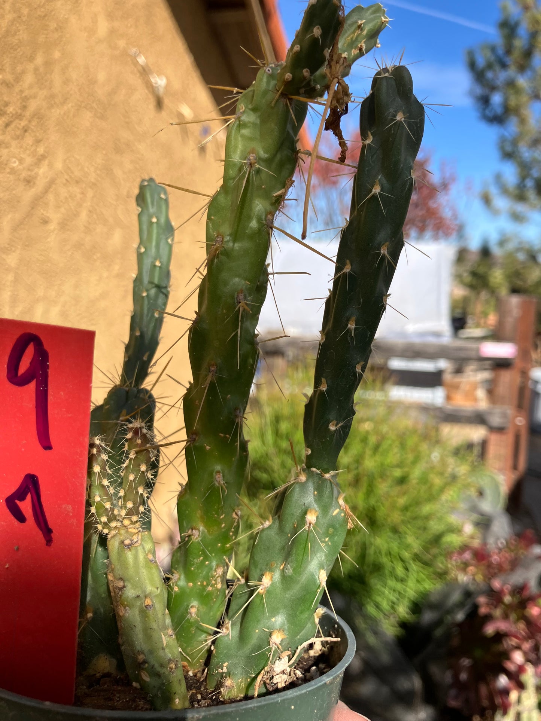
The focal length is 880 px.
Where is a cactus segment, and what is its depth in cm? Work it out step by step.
Position in the image: (330, 405)
Opposite edges: (252, 690), (407, 71)
Size in the image = √((407 − 252)² + (690 − 71)²) = 638 px
True size ≈ 17.5 cm
Distance from the camera = focal length × true size ÷ size in the image = 880 × 17.5 ÷ 638 = 24.1 cm
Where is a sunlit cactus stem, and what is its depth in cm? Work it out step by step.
Position in the image: (229, 355)
Opposite edges: (186, 662), (268, 70)
Size in the image = √((268 − 186)² + (662 − 70)²) = 598 px
True size ≈ 16.5 cm
Distance from the camera = focal length × true size ÷ size in the image = 880 × 16.5 ÷ 598 = 24.3 cm
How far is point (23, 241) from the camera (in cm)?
35.3
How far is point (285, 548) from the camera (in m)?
0.241
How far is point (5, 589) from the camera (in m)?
0.224
